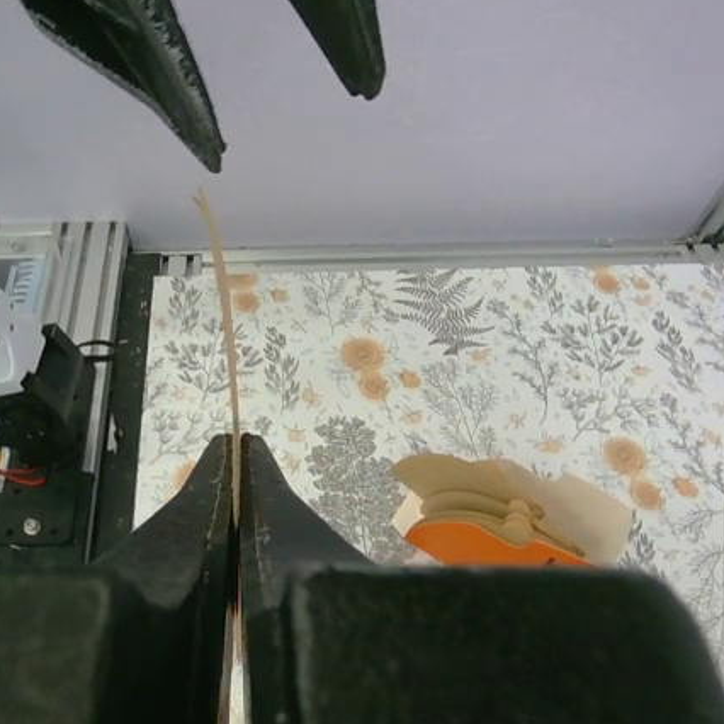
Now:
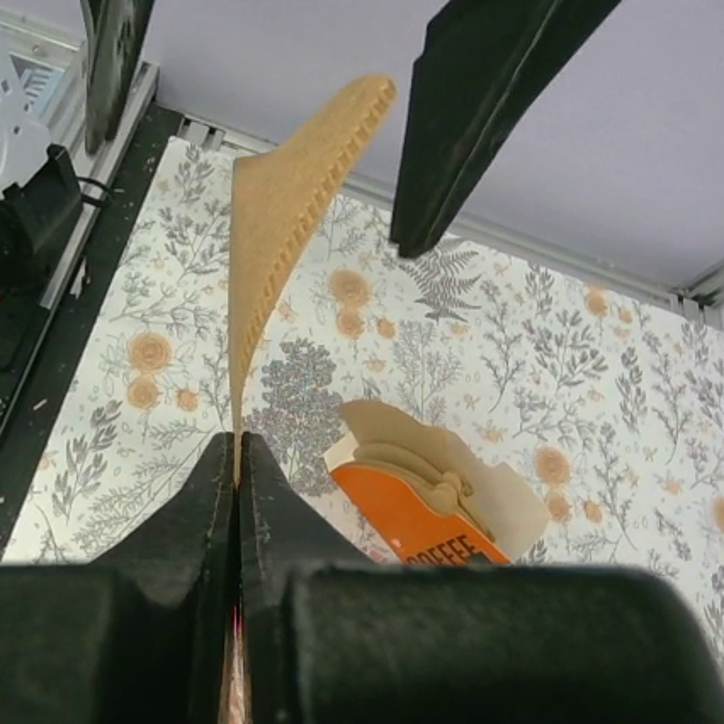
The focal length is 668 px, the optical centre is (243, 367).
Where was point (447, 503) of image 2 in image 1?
[523, 532]
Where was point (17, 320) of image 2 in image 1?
[66, 492]
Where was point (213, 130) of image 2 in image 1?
[190, 257]
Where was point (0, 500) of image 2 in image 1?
hidden
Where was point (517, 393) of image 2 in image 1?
[561, 396]
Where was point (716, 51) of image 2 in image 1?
[612, 25]
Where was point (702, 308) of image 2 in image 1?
[717, 247]
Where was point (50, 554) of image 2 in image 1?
hidden
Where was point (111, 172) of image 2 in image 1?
[111, 328]
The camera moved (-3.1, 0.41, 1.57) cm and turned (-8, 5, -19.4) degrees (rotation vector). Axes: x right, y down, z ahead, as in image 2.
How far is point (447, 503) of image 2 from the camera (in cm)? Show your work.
Same point in image 1: (523, 532)
Lens distortion: small
Without the rotation = (523, 532) rotated by (8, -5, 19.4) degrees = (399, 503)
Disparity in x = 399 - 447 = -48 px
Pixels from centre = 399 - 243 = 156 px
Depth = (focal length * move right - pixels from centre * move ahead) / disparity = (668 * (-3.1) - 156 * 1.57) / (-48) = (-2070.8 - 244.92) / (-48) = -2315.72 / (-48) = 48.2 cm
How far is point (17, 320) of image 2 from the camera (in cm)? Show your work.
Same point in image 1: (66, 492)
Lens distortion: small
Without the rotation = (66, 492) rotated by (8, -5, 19.4) degrees = (-12, 325)
Disparity in x = -12 - 17 = -29 px
Pixels from centre = -12 - 243 = -255 px
Depth = (focal length * move right - pixels from centre * move ahead) / disparity = (668 * (-3.1) - (-255) * 1.57) / (-29) = (-2070.8 - (-400.35)) / (-29) = -1670.45 / (-29) = 57.6 cm
